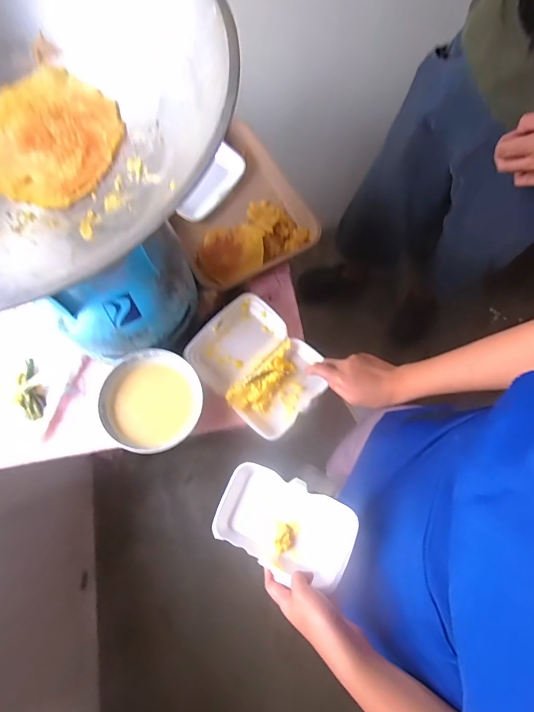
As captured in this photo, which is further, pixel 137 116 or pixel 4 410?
pixel 4 410

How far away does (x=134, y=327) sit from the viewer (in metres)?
0.60

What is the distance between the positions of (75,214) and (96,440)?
0.42 m

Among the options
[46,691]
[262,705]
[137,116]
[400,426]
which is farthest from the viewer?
[262,705]

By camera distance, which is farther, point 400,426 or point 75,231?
point 400,426

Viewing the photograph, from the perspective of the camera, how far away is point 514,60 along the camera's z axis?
1.972 feet

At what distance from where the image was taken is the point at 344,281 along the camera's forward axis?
150.1 centimetres

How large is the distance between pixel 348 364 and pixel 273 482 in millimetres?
197

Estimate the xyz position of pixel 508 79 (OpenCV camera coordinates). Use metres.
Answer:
(0.371, -0.421, 0.622)

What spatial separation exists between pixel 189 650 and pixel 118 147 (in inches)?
55.44

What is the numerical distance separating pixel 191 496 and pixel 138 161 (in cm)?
112.5

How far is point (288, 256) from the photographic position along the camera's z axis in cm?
76.3

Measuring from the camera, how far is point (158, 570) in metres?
1.27

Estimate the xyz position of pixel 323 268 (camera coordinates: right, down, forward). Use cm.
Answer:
(21.2, -32.1, 147.6)

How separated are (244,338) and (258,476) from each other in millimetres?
285

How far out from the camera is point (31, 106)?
1.482 feet

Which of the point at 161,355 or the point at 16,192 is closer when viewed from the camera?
the point at 16,192

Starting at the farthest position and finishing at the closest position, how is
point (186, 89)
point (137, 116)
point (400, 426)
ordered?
1. point (400, 426)
2. point (137, 116)
3. point (186, 89)

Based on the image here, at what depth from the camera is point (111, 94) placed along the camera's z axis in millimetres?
452

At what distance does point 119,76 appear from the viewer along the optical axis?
0.45m

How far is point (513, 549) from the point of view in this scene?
20.9cm

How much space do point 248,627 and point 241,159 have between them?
54.56 inches

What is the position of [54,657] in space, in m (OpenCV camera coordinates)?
(-0.641, 0.912, 1.105)
